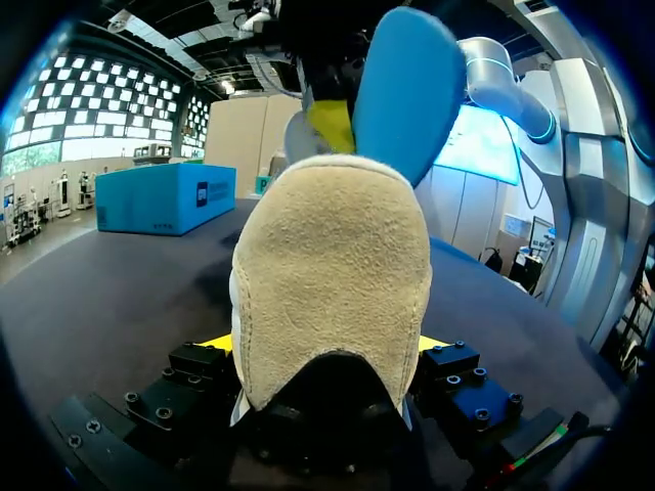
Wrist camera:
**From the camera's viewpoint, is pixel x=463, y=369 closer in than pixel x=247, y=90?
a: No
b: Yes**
b

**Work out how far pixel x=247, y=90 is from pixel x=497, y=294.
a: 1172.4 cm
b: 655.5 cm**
b

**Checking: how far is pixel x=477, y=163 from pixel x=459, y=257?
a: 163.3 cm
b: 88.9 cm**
a

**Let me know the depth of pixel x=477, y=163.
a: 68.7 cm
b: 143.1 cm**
b

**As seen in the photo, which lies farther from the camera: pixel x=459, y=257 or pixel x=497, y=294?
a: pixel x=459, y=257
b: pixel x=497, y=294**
a

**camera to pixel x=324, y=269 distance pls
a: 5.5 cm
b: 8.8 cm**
a

